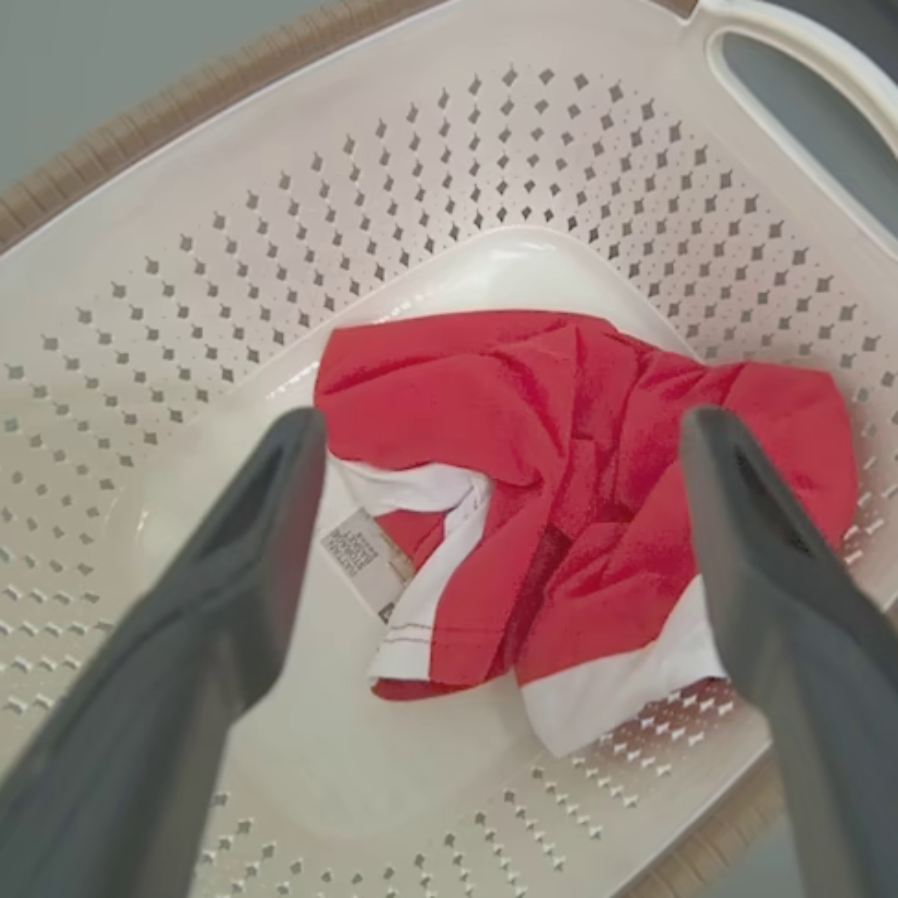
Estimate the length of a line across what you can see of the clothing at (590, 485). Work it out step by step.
Actual span ≈ 14.8 cm
Opposite edges: (573, 315), (614, 723)
Apparent span = √((614 − 573)² + (723 − 315)²) = 410 px
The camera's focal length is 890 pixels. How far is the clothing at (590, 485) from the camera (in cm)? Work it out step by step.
Distance = focal length × actual span / apparent span = 890 × 14.8 / 410 = 32.1 cm
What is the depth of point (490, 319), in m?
0.36
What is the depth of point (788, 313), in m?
0.31
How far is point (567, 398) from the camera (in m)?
0.32
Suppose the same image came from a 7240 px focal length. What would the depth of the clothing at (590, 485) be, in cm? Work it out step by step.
Distance = focal length × actual span / apparent span = 7240 × 14.8 / 410 = 261.3 cm
